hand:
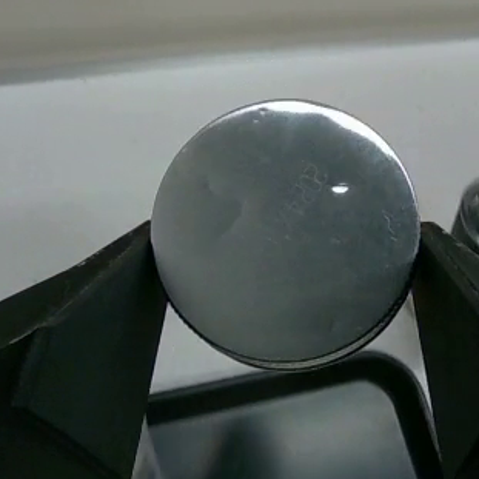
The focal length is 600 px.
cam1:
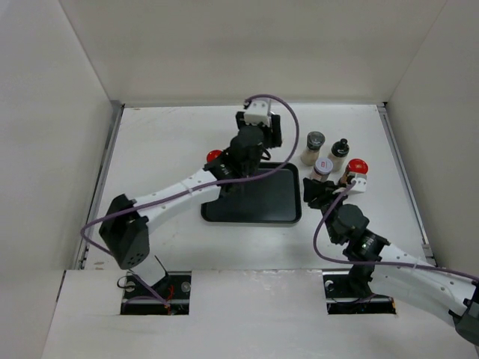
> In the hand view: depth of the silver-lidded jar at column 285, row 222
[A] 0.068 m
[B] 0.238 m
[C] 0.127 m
C
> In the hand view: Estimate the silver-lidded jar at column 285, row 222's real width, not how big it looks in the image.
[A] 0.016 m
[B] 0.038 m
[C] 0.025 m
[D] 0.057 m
D
